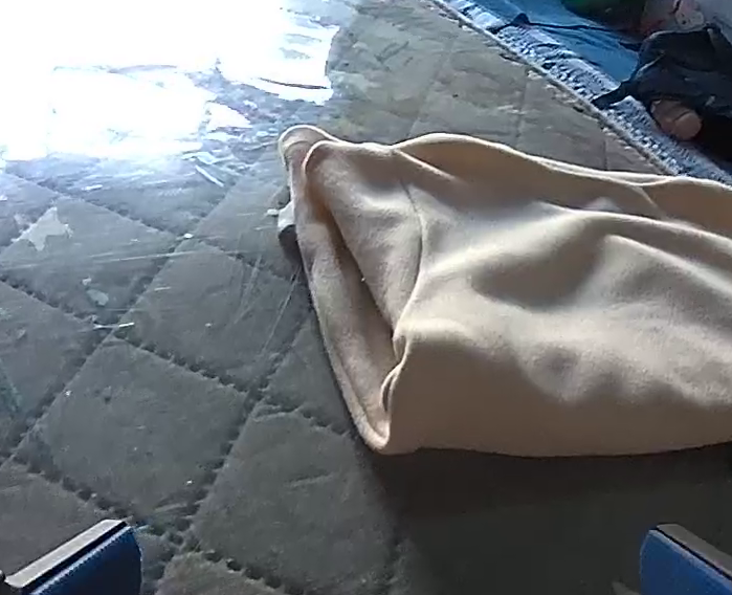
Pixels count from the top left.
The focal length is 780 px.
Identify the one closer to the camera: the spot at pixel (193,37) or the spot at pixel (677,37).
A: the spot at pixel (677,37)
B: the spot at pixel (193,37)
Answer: B
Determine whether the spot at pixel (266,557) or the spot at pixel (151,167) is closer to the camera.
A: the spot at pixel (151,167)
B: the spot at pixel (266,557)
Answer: B
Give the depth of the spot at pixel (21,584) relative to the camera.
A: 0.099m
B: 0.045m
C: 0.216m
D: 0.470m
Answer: A
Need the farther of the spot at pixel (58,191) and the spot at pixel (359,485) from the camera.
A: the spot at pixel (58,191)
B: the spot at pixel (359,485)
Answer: A
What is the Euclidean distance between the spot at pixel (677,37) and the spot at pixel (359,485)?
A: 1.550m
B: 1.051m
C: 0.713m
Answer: A
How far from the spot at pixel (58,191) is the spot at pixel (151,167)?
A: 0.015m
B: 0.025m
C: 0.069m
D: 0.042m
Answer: D
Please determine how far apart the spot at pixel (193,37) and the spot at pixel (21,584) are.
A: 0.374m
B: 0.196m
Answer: A
